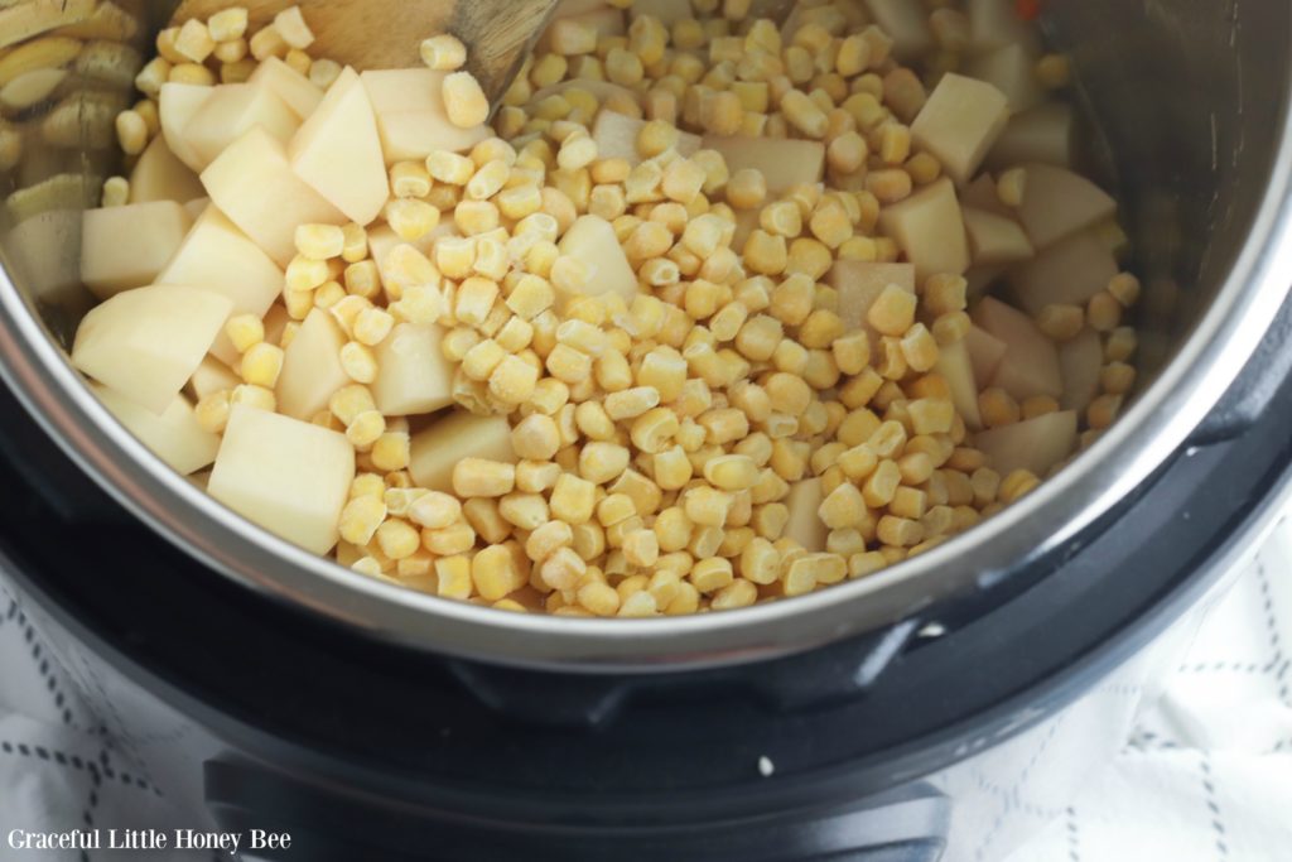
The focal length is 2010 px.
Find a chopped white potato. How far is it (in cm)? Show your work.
Pixel: (149, 341)
Edge pixels: (81, 370), (230, 307)
Size in the image = sqrt((230 - 81)^2 + (370 - 307)^2) = 162 px
True size: about 2.9 cm
Distance from the camera = focal length * true size / size in the image = 2010 * 2.9 / 162 = 36.0 cm
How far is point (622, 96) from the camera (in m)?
0.420
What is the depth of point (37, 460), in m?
0.303
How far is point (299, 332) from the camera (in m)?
0.379
